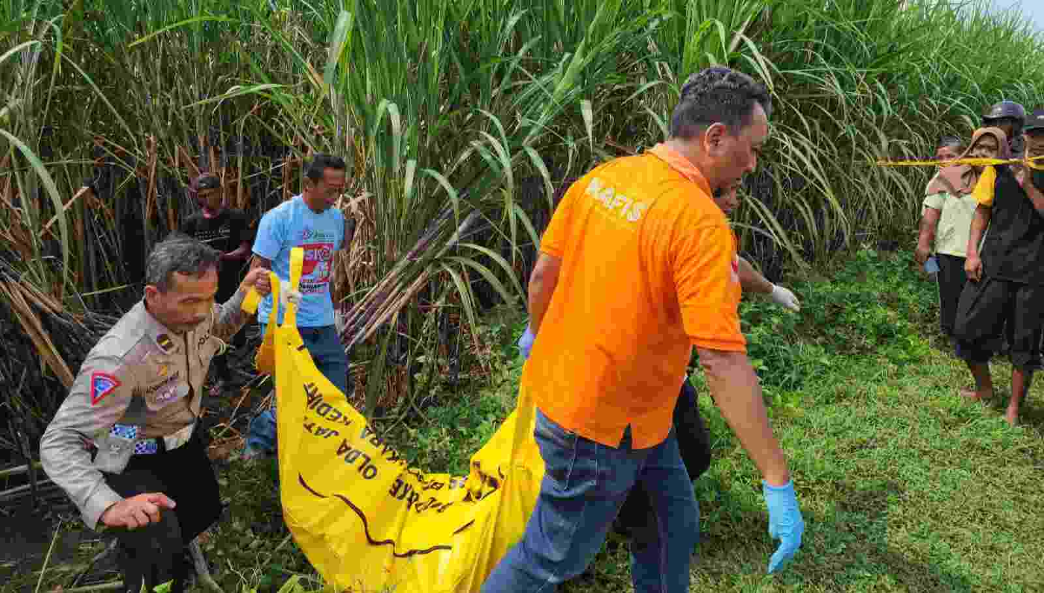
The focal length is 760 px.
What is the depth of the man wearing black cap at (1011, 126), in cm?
478.1
